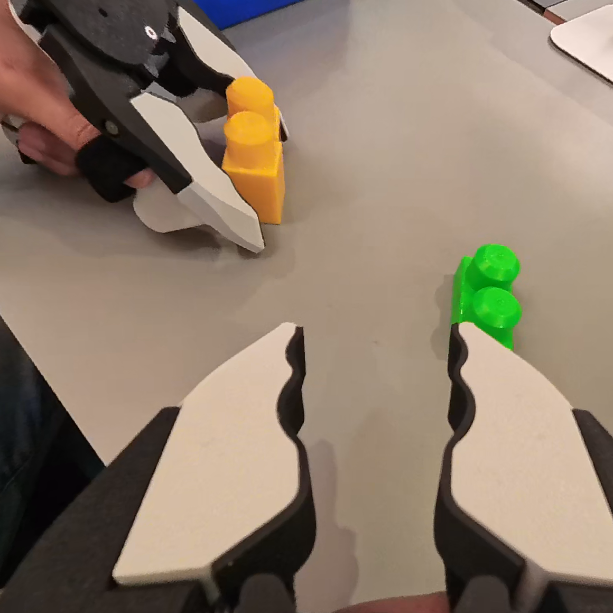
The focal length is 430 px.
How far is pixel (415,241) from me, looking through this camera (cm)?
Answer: 28.9 cm
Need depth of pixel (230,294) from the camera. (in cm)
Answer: 26.3 cm
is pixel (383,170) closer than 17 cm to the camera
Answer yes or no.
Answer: No
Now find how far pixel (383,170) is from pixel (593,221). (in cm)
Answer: 16.5 cm
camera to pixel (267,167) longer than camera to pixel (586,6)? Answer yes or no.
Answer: No
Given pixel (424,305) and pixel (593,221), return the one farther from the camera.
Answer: Pixel (593,221)
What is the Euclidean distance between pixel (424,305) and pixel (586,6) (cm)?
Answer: 50.5 cm
